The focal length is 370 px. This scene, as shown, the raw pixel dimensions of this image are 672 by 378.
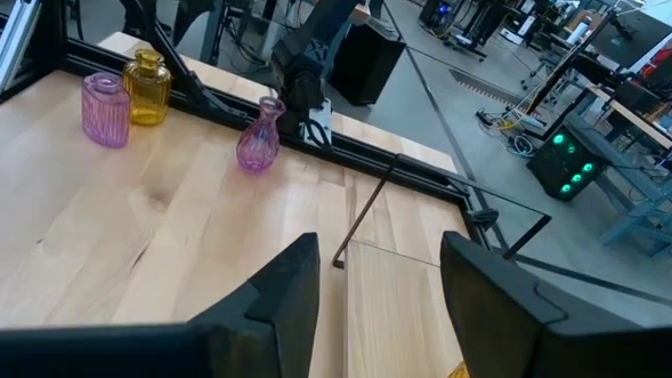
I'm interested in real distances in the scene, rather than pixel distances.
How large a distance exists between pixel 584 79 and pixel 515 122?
0.755 metres

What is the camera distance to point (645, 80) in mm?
3029

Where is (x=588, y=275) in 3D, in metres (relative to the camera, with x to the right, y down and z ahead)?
(1.744, 0.600, 2.508)

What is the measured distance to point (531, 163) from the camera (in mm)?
3615

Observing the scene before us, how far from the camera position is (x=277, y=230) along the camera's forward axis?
1.610 feet

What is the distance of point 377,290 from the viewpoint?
0.417 m

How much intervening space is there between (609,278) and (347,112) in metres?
2.280

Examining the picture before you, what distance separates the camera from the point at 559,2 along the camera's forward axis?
4523 millimetres

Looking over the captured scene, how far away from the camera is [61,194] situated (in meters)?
0.403

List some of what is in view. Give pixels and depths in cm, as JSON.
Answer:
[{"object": "ribbed pink vase", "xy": [105, 111], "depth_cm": 45.7}, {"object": "narrow-necked pink vase", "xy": [260, 139], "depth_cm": 53.0}]

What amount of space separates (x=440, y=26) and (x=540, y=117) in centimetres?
228.8

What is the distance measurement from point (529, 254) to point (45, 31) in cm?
264.8

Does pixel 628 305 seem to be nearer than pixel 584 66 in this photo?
Yes

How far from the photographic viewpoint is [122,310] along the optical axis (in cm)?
33.9

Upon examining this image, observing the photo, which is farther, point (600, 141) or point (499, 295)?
point (600, 141)

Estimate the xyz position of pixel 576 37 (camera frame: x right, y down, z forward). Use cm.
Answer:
(260.5, -164.2, 393.5)

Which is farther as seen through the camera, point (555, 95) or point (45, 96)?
point (555, 95)

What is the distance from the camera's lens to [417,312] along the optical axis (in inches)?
16.34
